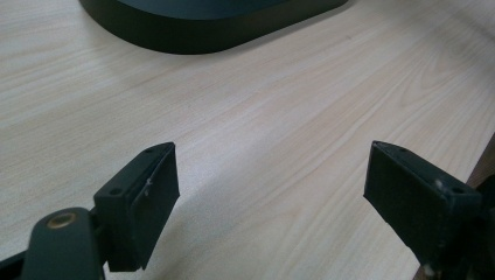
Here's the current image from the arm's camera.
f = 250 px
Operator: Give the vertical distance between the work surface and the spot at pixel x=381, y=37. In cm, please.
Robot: 0.0
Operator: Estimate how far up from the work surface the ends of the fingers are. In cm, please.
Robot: 3.8
